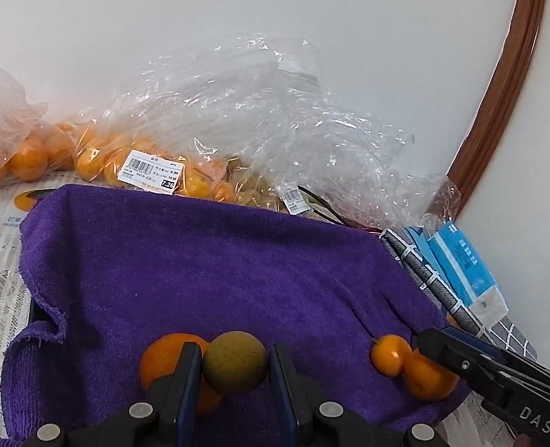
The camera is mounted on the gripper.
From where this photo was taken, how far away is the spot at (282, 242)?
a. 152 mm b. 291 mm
b
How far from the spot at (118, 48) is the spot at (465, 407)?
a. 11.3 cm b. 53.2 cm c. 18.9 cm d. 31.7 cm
b
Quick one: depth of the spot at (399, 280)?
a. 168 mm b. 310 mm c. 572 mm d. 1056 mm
b
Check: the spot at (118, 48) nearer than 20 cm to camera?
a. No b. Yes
a
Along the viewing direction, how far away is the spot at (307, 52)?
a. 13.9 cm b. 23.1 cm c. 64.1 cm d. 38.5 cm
d
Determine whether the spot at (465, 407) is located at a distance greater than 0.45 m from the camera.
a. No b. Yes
a
